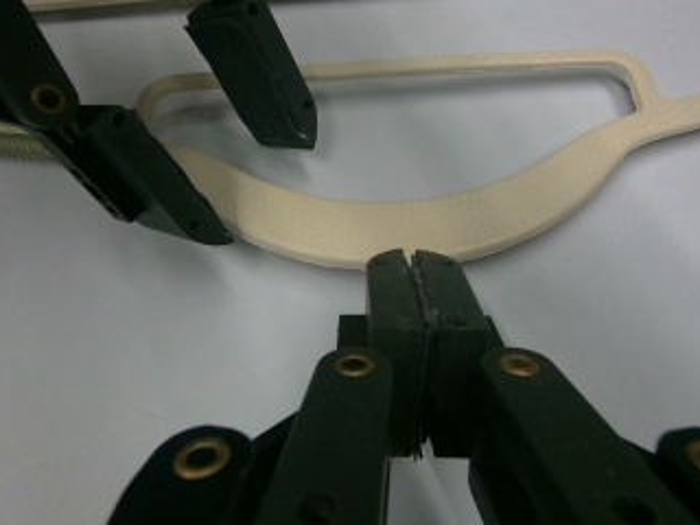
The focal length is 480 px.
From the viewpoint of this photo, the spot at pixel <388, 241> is 11 cm away.
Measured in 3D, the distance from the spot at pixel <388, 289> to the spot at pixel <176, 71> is 13 cm.
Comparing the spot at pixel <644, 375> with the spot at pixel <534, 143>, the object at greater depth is the spot at pixel <534, 143>.
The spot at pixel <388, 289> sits 8 cm from the camera.
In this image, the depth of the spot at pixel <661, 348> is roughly 10 cm.
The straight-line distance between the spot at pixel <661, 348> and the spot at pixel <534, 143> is 6 cm.
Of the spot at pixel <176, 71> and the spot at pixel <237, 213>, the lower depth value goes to the spot at pixel <237, 213>.
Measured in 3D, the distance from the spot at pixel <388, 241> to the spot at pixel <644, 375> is 6 cm.
